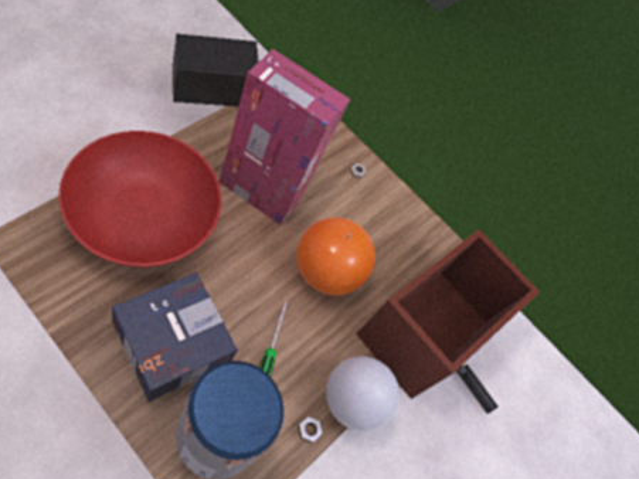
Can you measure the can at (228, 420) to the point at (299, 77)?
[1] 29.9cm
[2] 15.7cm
[1] 29.9cm
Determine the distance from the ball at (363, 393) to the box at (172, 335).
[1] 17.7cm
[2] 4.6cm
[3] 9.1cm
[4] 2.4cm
[1] 17.7cm
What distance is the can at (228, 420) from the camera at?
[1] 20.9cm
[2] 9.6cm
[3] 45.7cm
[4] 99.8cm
[3] 45.7cm
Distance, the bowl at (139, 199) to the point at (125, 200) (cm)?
1.5cm.
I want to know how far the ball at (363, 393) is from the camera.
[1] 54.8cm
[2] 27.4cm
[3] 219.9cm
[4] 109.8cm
[1] 54.8cm
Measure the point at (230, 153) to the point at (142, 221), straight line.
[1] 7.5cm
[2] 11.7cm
[2] 11.7cm
